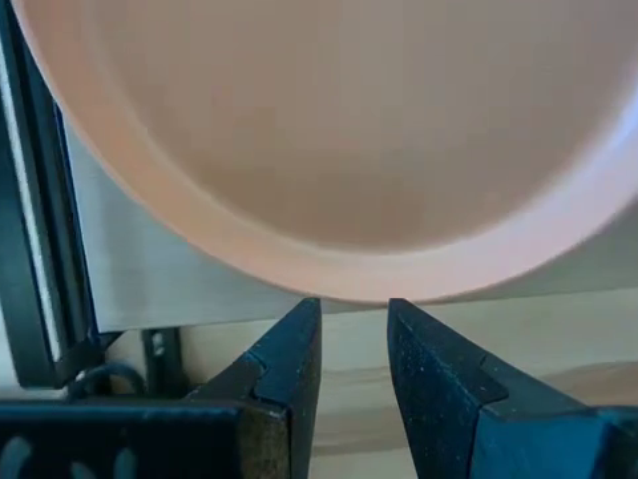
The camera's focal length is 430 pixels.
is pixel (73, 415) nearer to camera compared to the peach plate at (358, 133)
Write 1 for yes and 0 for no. 1
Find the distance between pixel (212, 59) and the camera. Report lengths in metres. 0.133 m
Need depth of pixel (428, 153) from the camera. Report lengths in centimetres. 14.3 cm
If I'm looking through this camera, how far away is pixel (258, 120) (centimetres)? 13.8 cm
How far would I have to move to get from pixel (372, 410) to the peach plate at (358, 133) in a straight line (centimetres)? 24.0 cm
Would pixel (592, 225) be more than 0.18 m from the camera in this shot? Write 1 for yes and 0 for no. 0
